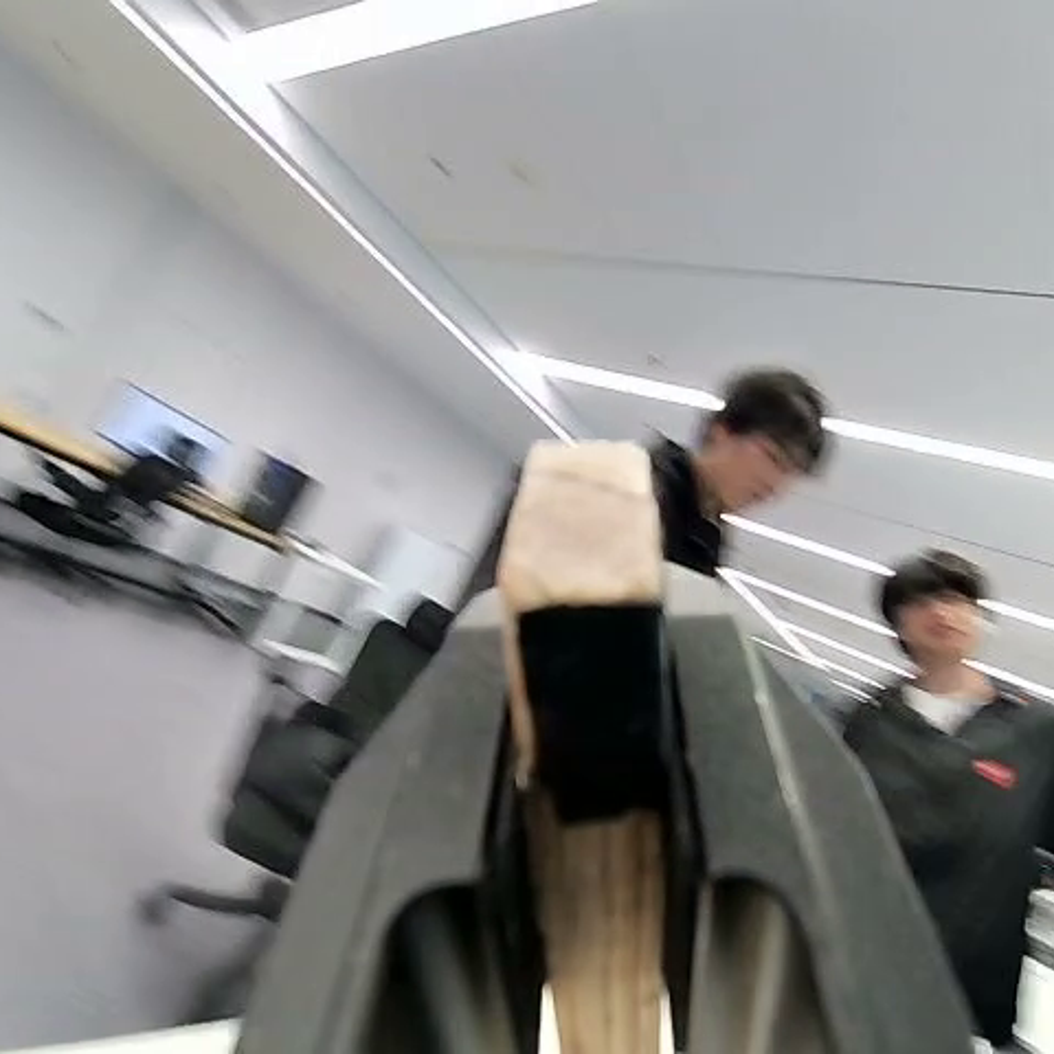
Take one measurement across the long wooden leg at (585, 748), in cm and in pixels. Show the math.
Actual size ≈ 1.4 cm
Edge pixels: (517, 748), (657, 748)
Size in the image = 657 - 517 = 140 px
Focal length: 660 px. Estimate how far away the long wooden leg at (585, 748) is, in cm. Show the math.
Depth = focal length × actual size / size in the image = 660 × 1.4 / 140 = 6.6 cm
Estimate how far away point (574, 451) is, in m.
0.077
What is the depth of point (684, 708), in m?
0.064
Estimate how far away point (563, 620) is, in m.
0.059
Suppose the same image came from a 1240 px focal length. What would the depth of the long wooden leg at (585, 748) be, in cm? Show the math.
Depth = focal length × actual size / size in the image = 1240 × 1.4 / 140 = 12.4 cm
